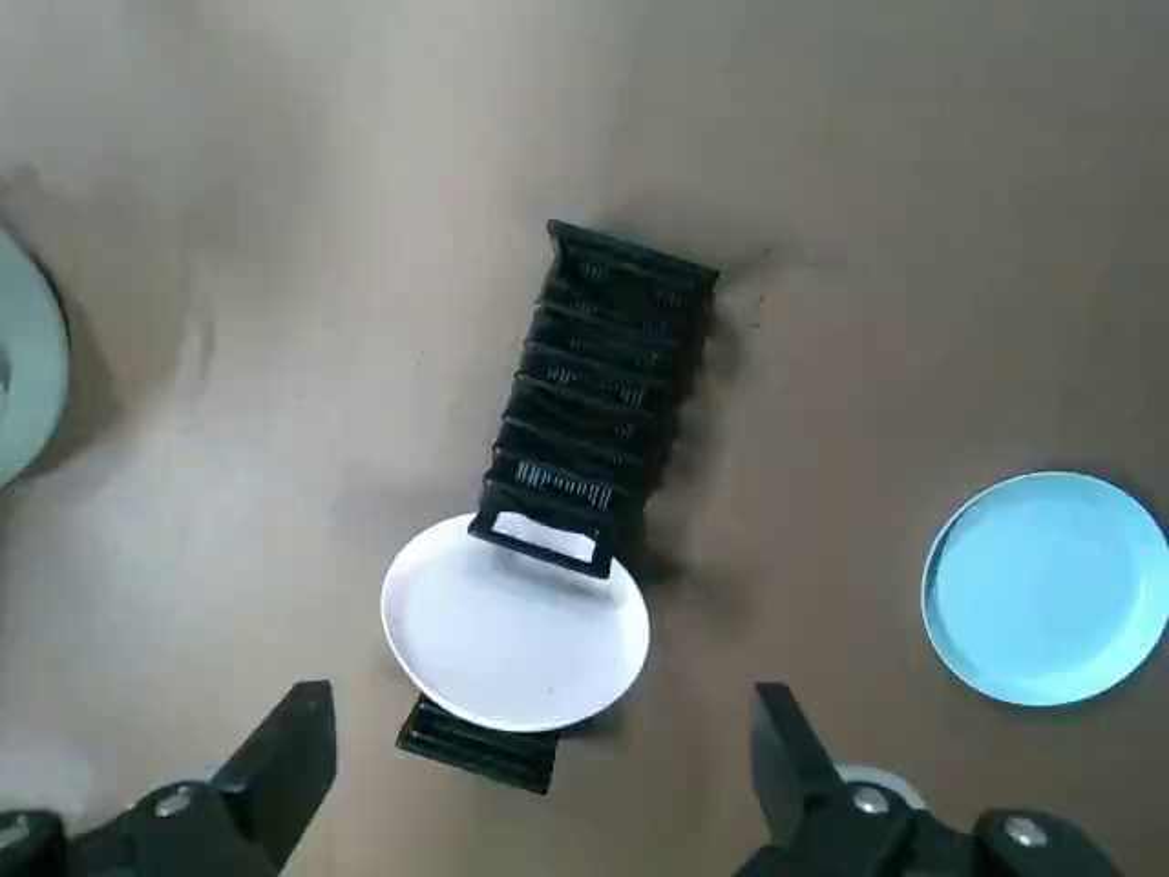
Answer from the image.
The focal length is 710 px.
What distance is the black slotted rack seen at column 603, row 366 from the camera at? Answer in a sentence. The camera is separated from the black slotted rack seen at column 603, row 366 by 514 millimeters.
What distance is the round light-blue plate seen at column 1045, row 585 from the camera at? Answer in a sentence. The camera is separated from the round light-blue plate seen at column 1045, row 585 by 549 millimeters.
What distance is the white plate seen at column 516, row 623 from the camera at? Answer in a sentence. The camera is separated from the white plate seen at column 516, row 623 by 498 millimeters.
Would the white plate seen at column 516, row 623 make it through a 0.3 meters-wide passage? yes
